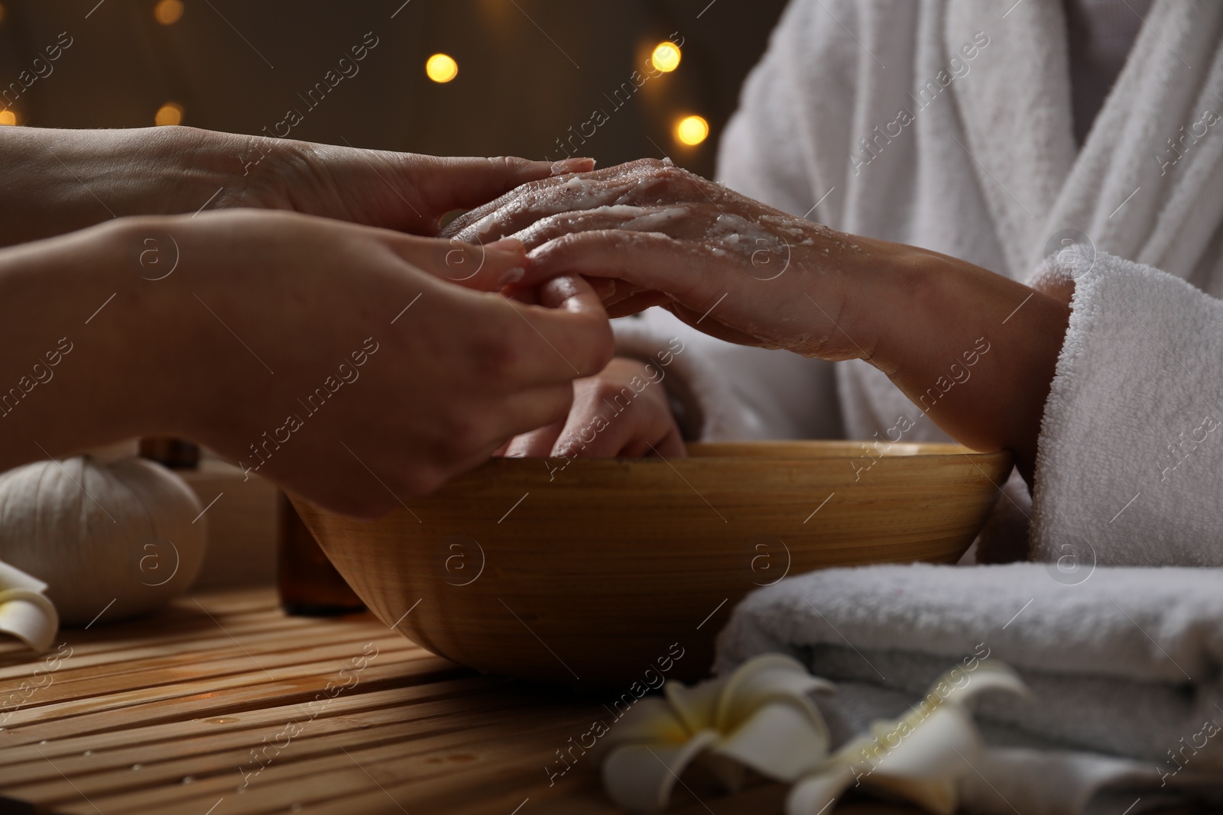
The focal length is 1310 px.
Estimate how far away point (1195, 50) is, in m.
0.745
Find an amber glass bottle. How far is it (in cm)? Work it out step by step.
Pixel: (307, 570)
Edge pixels: (277, 496), (330, 616)
Span in pixels = sqrt((330 - 277)^2 + (616 - 496)^2) = 131 px
Real span: about 6.9 cm
Distance from the camera = focal length * real span / span in pixels = 1310 * 6.9 / 131 = 69.0 cm
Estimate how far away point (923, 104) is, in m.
0.895
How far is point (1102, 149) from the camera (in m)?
0.761
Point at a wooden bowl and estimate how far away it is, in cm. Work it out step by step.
Pixel: (646, 549)
Edge pixels: (358, 593), (1003, 480)
Span in pixels = sqrt((1003 - 358)^2 + (593 - 480)^2) = 655 px
Real span: about 23.0 cm
Distance from the camera = focal length * real span / span in pixels = 1310 * 23.0 / 655 = 46.0 cm
